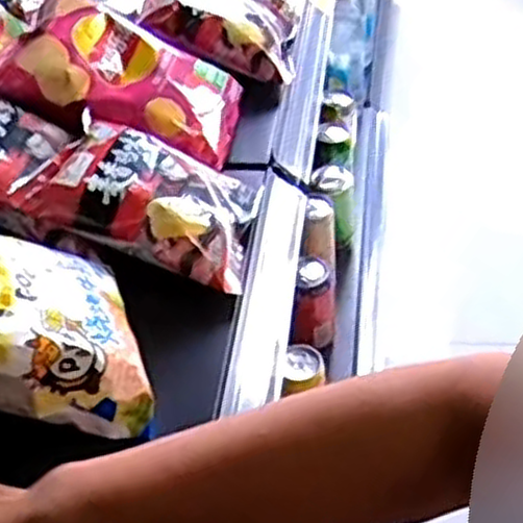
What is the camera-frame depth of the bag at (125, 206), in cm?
64.4
